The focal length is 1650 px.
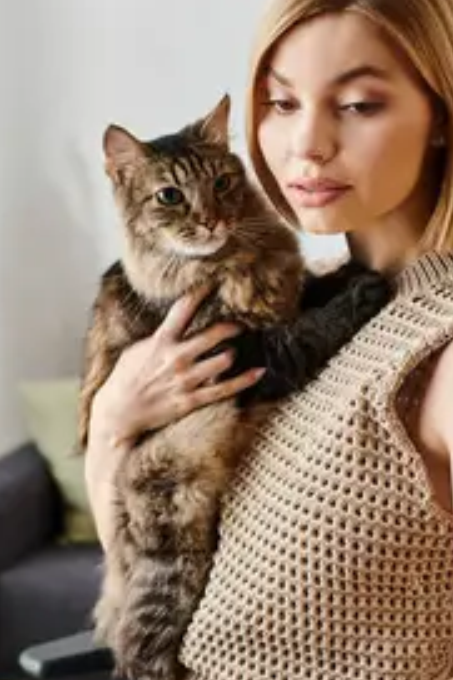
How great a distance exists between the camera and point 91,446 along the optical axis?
1625 millimetres

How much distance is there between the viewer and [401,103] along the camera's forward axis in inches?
50.5

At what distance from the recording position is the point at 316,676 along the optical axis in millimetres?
1356

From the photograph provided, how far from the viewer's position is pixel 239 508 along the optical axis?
4.68ft

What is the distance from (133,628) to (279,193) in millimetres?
417

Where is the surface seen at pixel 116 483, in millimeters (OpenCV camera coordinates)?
(-106, 139, 1589)

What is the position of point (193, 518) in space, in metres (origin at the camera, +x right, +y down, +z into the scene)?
(-0.03, 0.16, 1.47)

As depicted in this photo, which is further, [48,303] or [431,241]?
[48,303]

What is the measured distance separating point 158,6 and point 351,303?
7.73 ft

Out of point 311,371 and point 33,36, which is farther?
point 33,36

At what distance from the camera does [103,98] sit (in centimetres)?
370

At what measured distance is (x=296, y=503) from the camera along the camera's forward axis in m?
1.35

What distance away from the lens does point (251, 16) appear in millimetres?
3584

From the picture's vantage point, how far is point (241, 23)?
3.59 metres

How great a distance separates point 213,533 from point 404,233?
317 mm

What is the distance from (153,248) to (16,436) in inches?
88.6

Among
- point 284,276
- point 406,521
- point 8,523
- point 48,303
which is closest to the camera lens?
point 406,521

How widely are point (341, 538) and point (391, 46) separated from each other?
385 mm

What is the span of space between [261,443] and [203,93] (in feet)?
7.47

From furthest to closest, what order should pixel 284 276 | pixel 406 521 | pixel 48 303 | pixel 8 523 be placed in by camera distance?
pixel 48 303 > pixel 8 523 > pixel 284 276 > pixel 406 521

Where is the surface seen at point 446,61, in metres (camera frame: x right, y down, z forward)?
(0.17, -0.21, 1.29)

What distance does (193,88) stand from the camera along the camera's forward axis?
11.9ft
